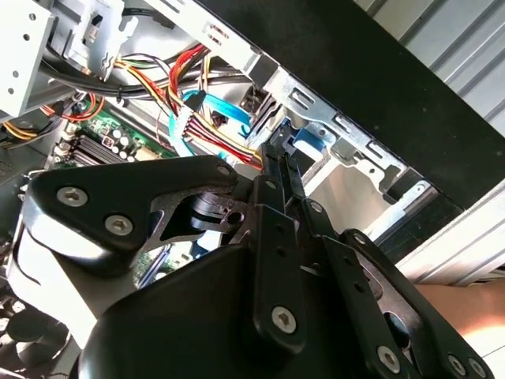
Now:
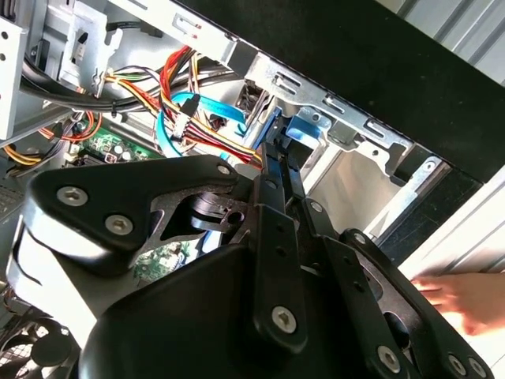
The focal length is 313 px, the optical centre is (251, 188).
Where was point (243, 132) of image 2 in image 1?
[246, 133]
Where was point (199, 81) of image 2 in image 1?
[208, 80]
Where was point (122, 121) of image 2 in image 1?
[123, 106]
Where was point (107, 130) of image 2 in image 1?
[107, 113]
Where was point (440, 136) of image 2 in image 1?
[433, 164]
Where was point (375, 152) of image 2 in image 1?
[372, 170]
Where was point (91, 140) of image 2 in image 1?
[89, 121]
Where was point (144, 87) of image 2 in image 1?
[152, 76]
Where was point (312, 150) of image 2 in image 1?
[313, 161]
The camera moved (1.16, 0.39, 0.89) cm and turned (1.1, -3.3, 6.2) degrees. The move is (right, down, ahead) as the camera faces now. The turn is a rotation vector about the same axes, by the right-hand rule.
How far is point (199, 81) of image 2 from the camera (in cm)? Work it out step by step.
In image 1: (208, 80)
Lens distortion: small
Corrected for the turn = (208, 80) rotated by (-1.1, 3.3, -6.2) degrees = (216, 92)
Parallax in x = 216 - 199 = 17 px
Pixels from centre = 216 - 251 = -35 px
Depth = (focal length * move right - pixels from centre * move ahead) / parallax = (313 * 1.16 - (-35) * 0.89) / 17 = (363.08 - (-31.15)) / 17 = 394.23 / 17 = 23.2 cm
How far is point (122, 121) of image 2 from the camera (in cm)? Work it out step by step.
In image 1: (123, 106)
Lens distortion: small
Corrected for the turn = (123, 106) rotated by (-1.1, 3.3, -6.2) degrees = (137, 127)
Parallax in x = 137 - 122 = 15 px
Pixels from centre = 137 - 251 = -114 px
Depth = (focal length * move right - pixels from centre * move ahead) / parallax = (313 * 1.16 - (-114) * 0.89) / 15 = (363.08 - (-101.46)) / 15 = 464.54 / 15 = 31.0 cm
